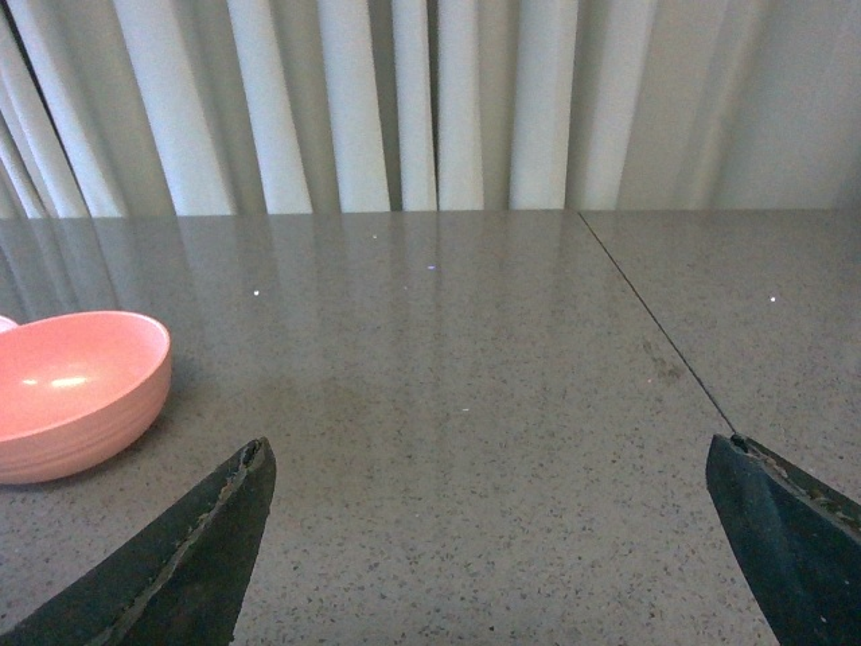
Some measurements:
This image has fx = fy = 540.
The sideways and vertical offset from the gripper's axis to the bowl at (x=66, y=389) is 25.6 cm to the left and 14.6 cm down.
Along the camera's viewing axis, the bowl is 36.0 cm out.
